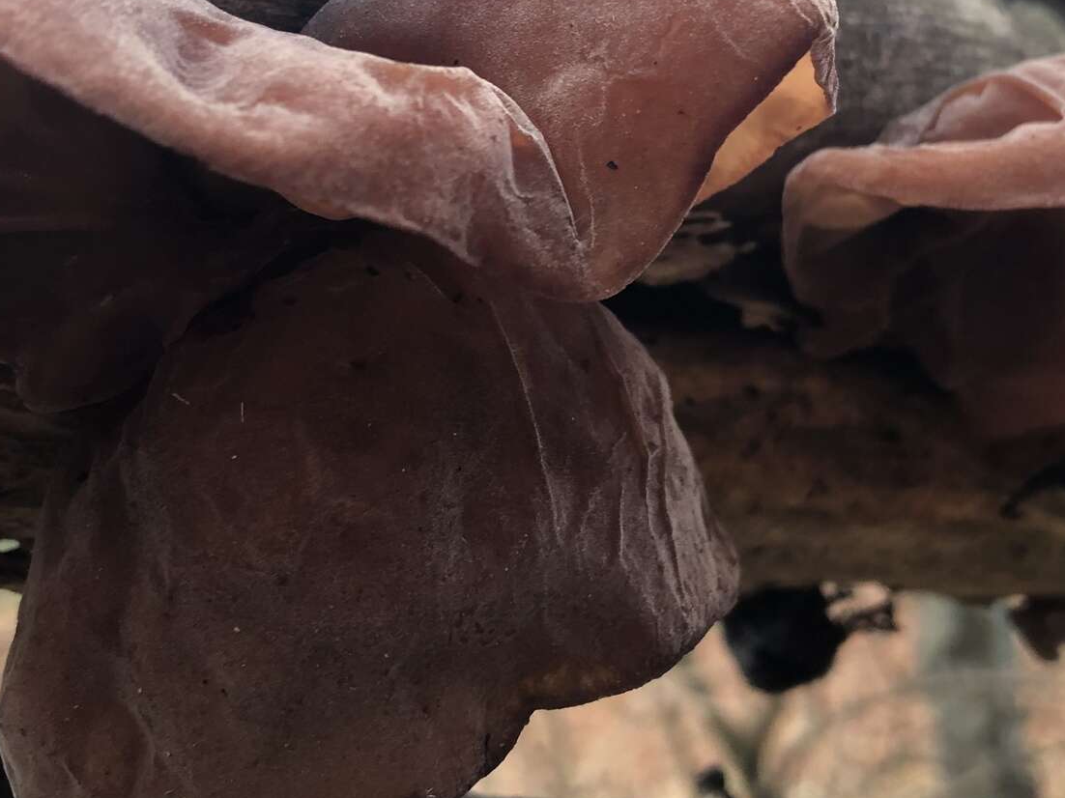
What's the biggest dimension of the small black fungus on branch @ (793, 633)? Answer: 0.7 inches
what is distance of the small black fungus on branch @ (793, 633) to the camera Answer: 7.1 inches
